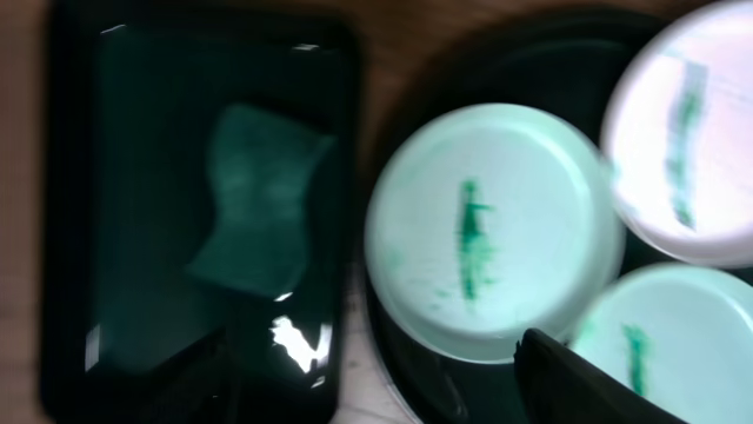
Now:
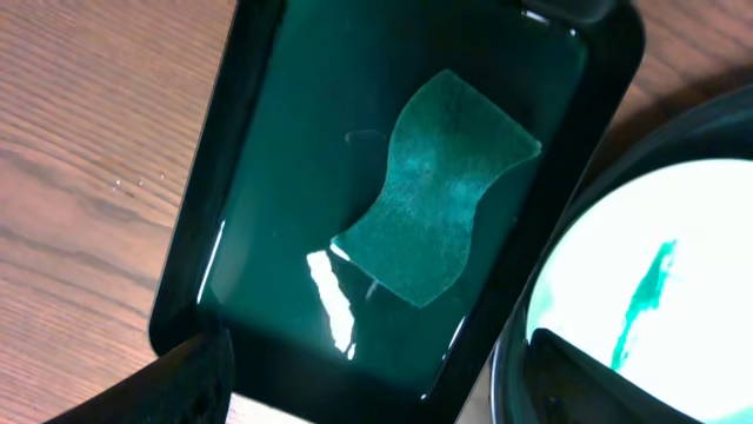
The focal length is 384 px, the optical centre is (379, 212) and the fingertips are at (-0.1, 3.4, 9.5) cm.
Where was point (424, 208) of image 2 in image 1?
[254, 216]
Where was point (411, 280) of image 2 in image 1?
[263, 277]
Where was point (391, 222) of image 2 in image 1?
[231, 235]
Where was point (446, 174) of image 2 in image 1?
[261, 183]
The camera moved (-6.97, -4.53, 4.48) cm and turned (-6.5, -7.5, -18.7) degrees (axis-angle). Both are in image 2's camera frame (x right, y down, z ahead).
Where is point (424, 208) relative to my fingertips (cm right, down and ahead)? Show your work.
In image 1: (254, 216)
Lens distortion: small
Corrected for the turn = (254, 216) rotated by (6.5, 7.5, 18.7) degrees = (318, 142)
Disparity in x = 318 − 424 = -106 px
Pixels from centre = 318 − 379 = -61 px
Depth = (focal length × move right − pixels from centre × move ahead) / disparity = (384 × (-6.97) − (-61) × 4.48) / (-106) = (-2676.48 − (-273.28)) / (-106) = -2403.2 / (-106) = 22.7 cm
Right of the camera = (x − centre x) × depth / focal length = (424 − 379) × 22.7 / 384 = 2.7 cm
Down from the camera = (y − centre y) × depth / focal length = (208 − 212) × 22.7 / 384 = -0.2 cm
Offset = (right, down, depth) − fingertips = (2.7, -0.2, 22.7) − (-0.1, 3.4, 9.5) = (2.8, -3.6, 13.2) cm
Would the fingertips close on that exact spot? no
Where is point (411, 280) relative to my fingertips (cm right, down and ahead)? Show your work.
In image 1: (263, 277)
Lens distortion: small
Corrected for the turn = (263, 277) rotated by (6.5, 7.5, 18.7) degrees = (309, 201)
Disparity in x = 309 − 411 = -102 px
Pixels from centre = 309 − 379 = -70 px
Depth = (focal length × move right − pixels from centre × move ahead) / disparity = (384 × (-6.97) − (-70) × 4.48) / (-102) = (-2676.48 − (-313.6)) / (-102) = -2362.88 / (-102) = 23.2 cm
Right of the camera = (x − centre x) × depth / focal length = (411 − 379) × 23.2 / 384 = 1.9 cm
Down from the camera = (y − centre y) × depth / focal length = (280 − 212) × 23.2 / 384 = 4.1 cm
Offset = (right, down, depth) − fingertips = (1.9, 4.1, 23.2) − (-0.1, 3.4, 9.5) = (2.0, 0.7, 13.7) cm
Would the fingertips close on that exact spot? no
